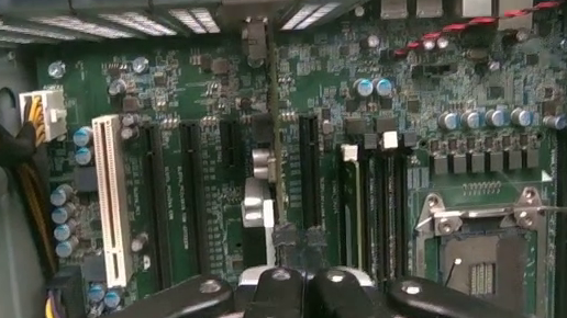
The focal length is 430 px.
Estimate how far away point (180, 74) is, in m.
0.223
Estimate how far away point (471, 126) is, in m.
0.228
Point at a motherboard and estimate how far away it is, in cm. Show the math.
Pixel: (381, 145)
Endpoints: (48, 156), (557, 158)
Apparent span = sqrt((557 - 48)^2 + (158 - 156)^2) = 509 px
True span: about 27.6 cm
Depth = focal length * true span / apparent span = 430 * 27.6 / 509 = 23.3 cm
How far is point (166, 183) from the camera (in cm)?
22.7
